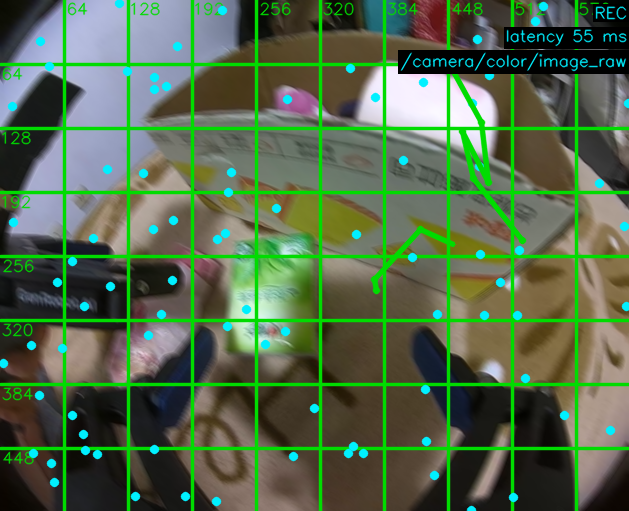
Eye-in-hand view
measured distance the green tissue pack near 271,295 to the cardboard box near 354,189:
74 millimetres
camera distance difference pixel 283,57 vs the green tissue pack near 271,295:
35 millimetres
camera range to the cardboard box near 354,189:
99 millimetres
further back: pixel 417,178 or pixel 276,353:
Pixel 276,353
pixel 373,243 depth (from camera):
133 millimetres
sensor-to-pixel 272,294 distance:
135 millimetres
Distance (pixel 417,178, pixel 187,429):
200 millimetres
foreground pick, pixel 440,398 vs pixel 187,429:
Pixel 440,398
